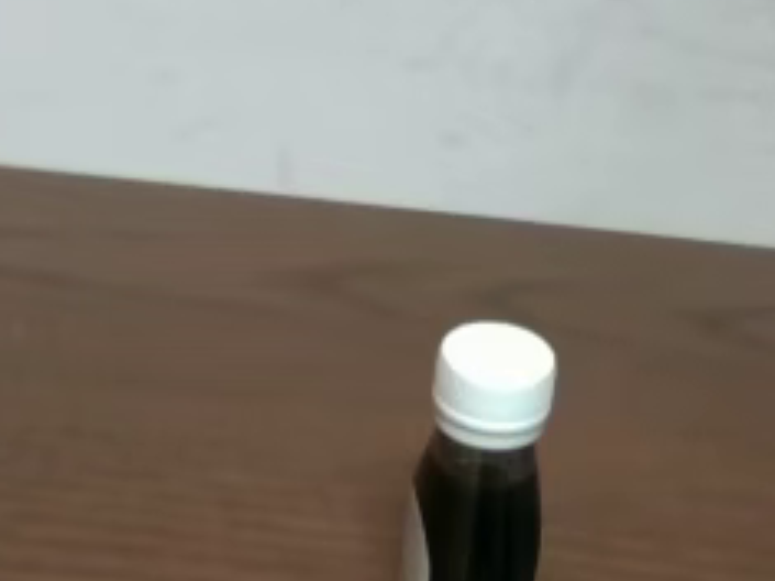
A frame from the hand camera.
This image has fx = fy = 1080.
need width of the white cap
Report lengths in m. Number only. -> 0.028
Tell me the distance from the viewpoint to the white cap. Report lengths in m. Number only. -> 0.259
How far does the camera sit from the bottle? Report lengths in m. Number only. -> 0.276
